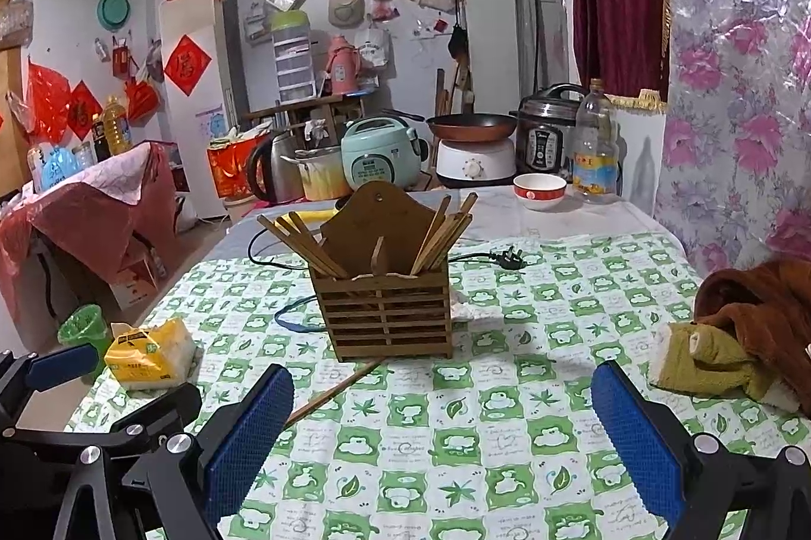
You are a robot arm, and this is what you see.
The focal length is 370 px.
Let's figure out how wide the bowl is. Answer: About 11.0 cm
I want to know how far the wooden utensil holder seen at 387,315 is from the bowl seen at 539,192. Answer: About 49.0 cm
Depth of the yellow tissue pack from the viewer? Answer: About 34.6 cm
